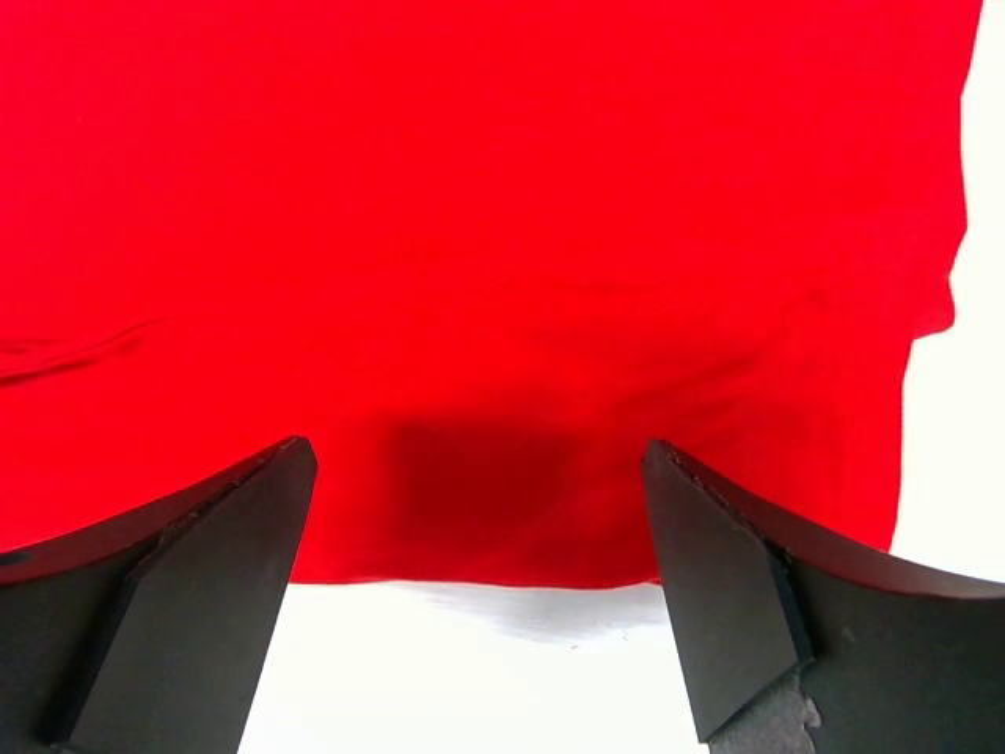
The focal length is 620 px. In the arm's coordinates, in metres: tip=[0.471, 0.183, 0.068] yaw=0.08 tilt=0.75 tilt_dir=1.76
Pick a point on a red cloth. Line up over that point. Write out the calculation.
Red cloth: pixel (482, 247)
Going straight down, the gripper lands at: (499, 415)
Gap right in the picture: about -0.005 m
Gap up in the picture: about 0.053 m
Picture right, in the arm's axes = (cos(yaw), sin(yaw)) = (cos(0.08), sin(0.08)) = (0.997, 0.080)
Picture up, in the arm's axes = (-sin(yaw), cos(yaw)) = (-0.080, 0.997)
Move = gap right * picture right + gap up * picture up = -0.005 * (0.997, 0.080) + 0.053 * (-0.080, 0.997) = (-0.009, 0.052) m
Target = tip + move = (0.471, 0.183) + (-0.009, 0.052) = (0.462, 0.235) m
Length of the move = sqrt((-0.009)^2 + 0.052^2) = 0.053 m
Already lined up (within 0.02 m)? 0.053 >= 0.02, so no
